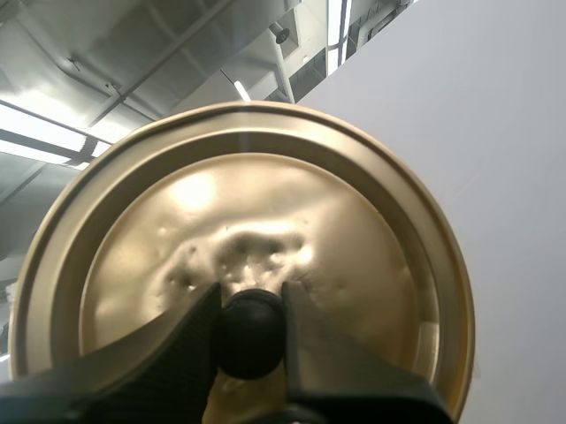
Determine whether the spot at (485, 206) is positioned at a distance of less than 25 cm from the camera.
no
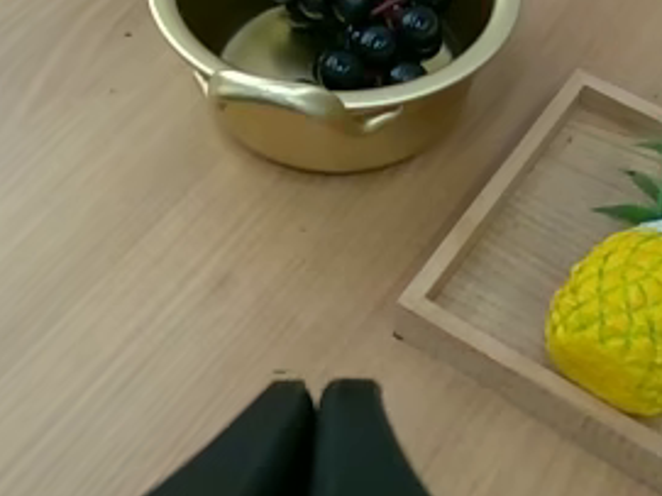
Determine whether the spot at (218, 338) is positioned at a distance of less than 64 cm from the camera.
yes
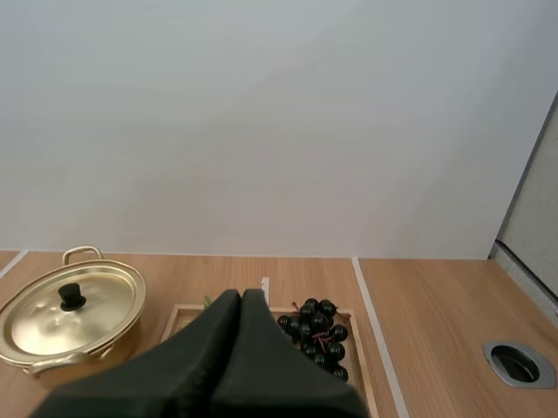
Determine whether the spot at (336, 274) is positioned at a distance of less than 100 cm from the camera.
yes
